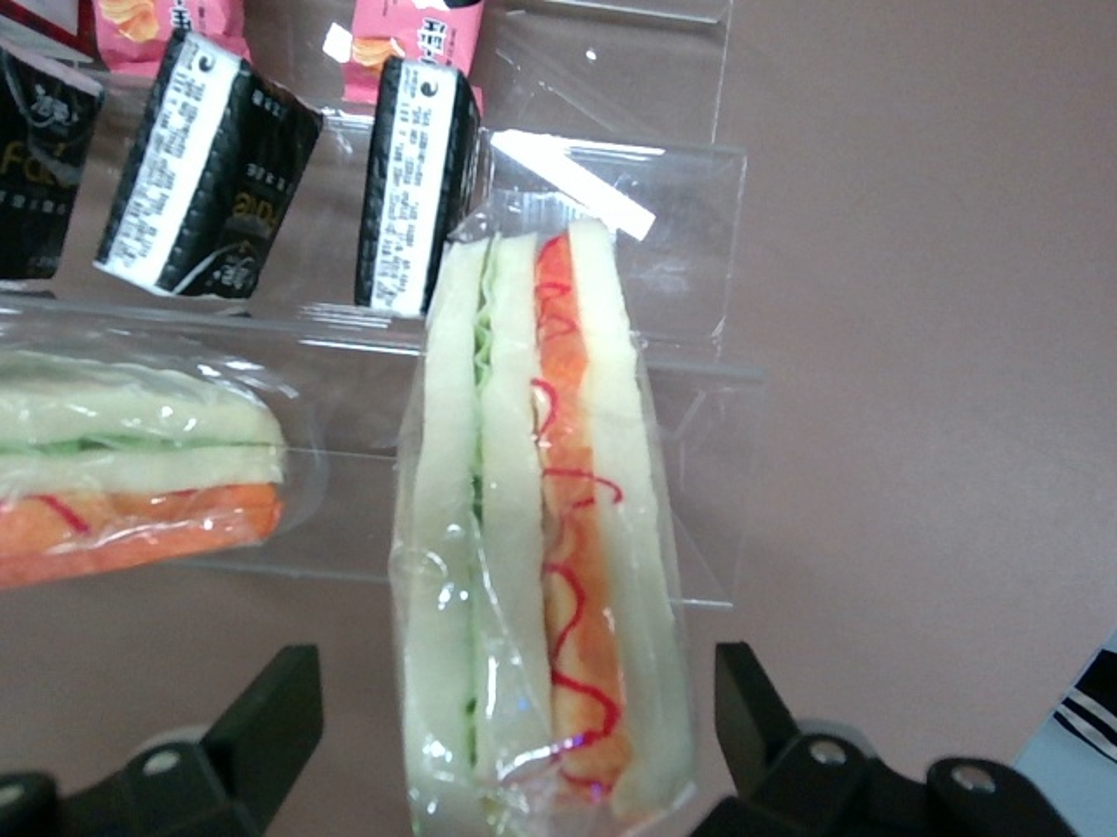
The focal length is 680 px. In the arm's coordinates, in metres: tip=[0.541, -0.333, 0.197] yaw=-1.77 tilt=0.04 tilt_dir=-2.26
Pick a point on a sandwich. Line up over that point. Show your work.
Sandwich: at (533, 576)
Spot straight below the gripper: (523, 650)
Gap right in the picture ≈ 0.004 m
Gap up in the picture ≈ 0.027 m
Picture right, in the arm's axes = (cos(yaw), sin(yaw)) = (cos(-1.77), sin(-1.77)) = (-0.198, -0.980)
Picture up, in the arm's axes = (-sin(yaw), cos(yaw)) = (0.980, -0.198)
Move = gap right × picture right + gap up × picture up = 0.004 × (-0.198, -0.980) + 0.027 × (0.980, -0.198) = (0.026, -0.009) m
Target = tip + move = (0.541, -0.333) + (0.026, -0.009) = (0.567, -0.342) m
Length of the move = √(0.026² + (-0.009)²) = 0.028 m
Already lined up (within 0.02 m)? 0.028 ≥ 0.02, so no
